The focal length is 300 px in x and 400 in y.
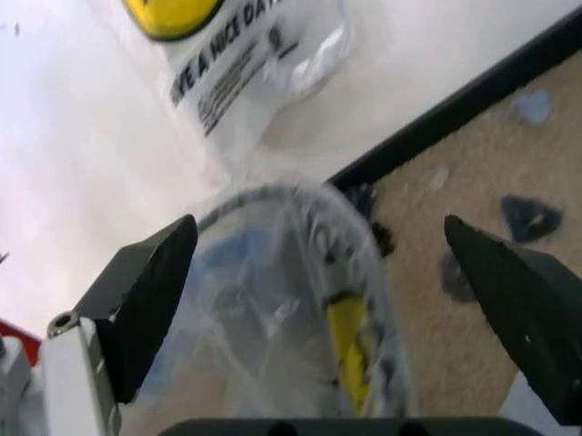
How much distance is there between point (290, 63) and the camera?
396 millimetres

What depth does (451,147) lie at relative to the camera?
0.474 metres

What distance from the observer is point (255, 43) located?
37.7cm

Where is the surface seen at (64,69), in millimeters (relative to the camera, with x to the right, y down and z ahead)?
(-315, -156, 405)

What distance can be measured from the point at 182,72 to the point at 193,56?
1.9 centimetres

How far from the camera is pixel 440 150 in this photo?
1.587ft

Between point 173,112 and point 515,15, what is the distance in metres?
0.471

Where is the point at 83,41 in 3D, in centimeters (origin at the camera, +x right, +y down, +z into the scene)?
(-27.7, -17.7, 38.9)

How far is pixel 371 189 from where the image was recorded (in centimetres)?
52.0

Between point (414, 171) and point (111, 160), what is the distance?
19.80 inches

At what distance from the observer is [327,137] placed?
1.597ft

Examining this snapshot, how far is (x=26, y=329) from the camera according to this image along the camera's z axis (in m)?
0.703

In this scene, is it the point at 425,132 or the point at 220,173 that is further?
the point at 425,132

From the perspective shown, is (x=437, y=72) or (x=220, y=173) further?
(x=437, y=72)

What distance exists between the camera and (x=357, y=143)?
19.57 inches

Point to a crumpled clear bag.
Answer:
[291,301]

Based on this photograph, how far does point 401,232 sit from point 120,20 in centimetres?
43.2

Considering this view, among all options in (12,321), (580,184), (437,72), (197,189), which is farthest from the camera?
(12,321)
